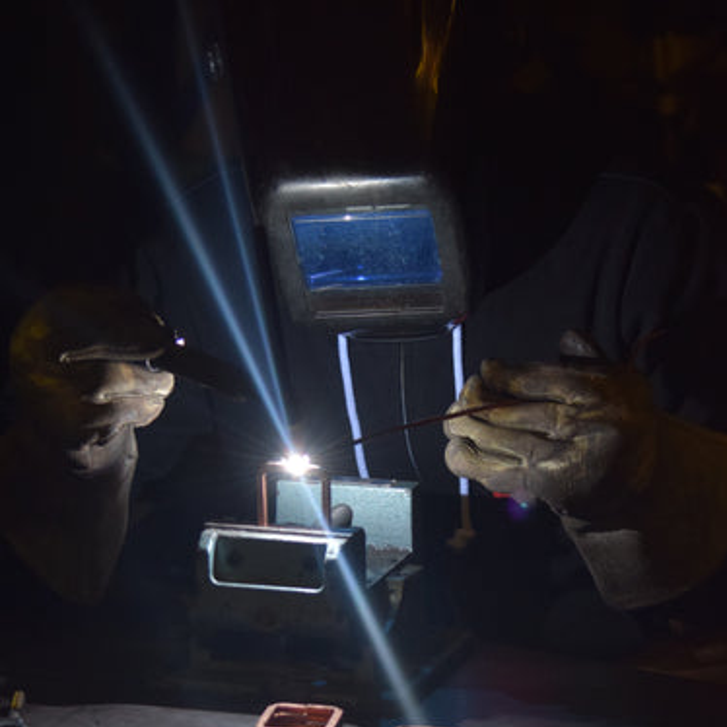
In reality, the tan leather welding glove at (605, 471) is 12 centimeters wide.
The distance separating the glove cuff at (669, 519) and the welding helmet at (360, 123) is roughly 37 centimeters.
